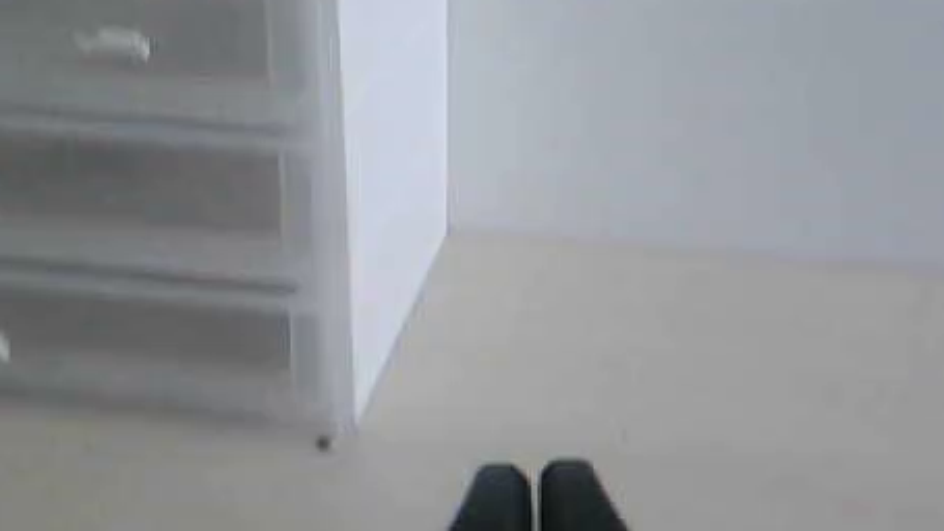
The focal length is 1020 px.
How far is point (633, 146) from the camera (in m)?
0.678
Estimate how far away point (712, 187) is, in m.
0.684
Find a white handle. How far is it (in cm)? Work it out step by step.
Position in the image: (113, 42)
Opposite edges: (73, 38), (151, 47)
Apparent span = sqrt((151 - 73)^2 + (47 - 38)^2) = 79 px
Physical span: about 3.4 cm
Distance from the camera = focal length * physical span / apparent span = 1020 * 3.4 / 79 = 43.9 cm
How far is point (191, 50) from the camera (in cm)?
43.7
